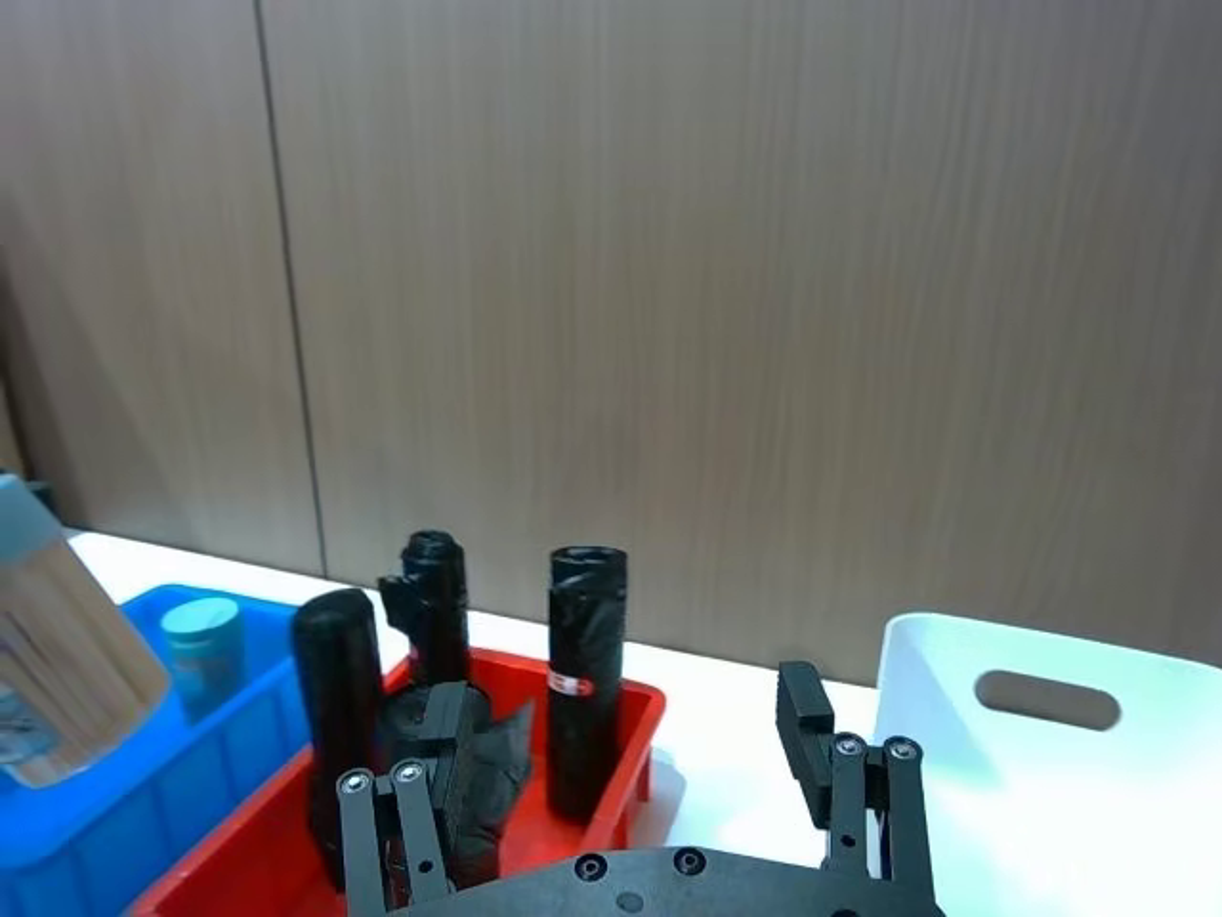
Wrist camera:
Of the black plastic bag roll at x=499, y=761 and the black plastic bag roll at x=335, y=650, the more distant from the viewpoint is the black plastic bag roll at x=335, y=650.
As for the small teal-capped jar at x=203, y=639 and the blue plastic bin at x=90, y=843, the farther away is the small teal-capped jar.
